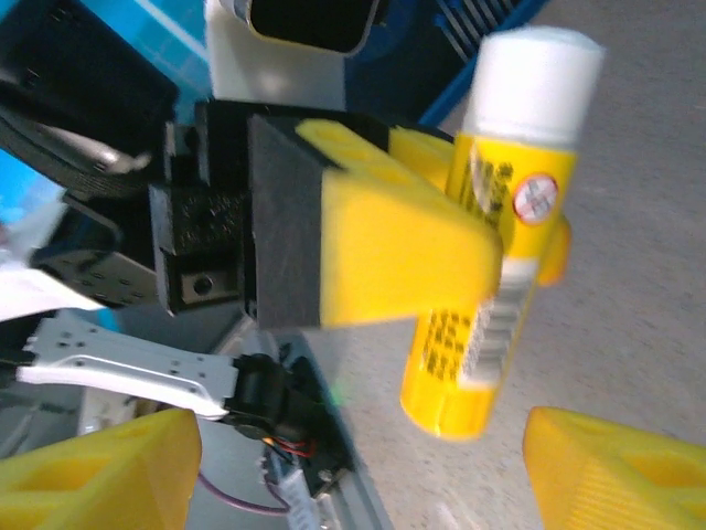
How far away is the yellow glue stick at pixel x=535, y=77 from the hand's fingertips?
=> Roughly 78 mm.
